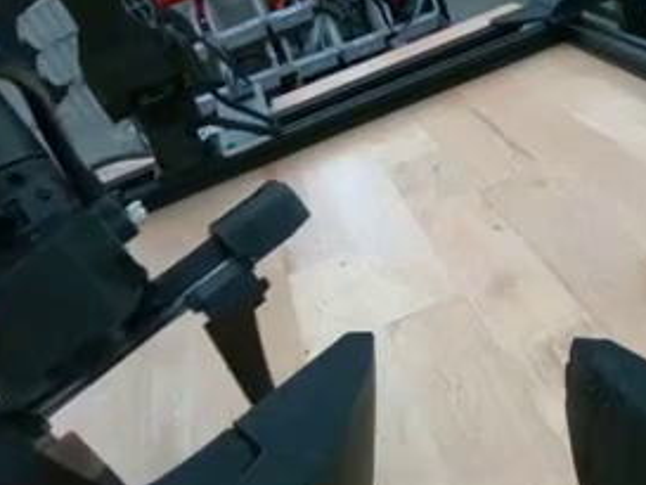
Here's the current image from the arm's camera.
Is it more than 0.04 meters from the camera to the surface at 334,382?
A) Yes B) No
A) Yes
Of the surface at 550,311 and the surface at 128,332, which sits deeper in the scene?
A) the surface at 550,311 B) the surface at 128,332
A) the surface at 550,311
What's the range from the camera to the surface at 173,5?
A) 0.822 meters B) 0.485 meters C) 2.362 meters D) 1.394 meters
C) 2.362 meters
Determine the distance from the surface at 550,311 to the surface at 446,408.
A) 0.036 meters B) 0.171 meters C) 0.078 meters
C) 0.078 meters
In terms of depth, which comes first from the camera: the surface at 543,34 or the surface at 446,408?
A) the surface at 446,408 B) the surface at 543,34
A) the surface at 446,408
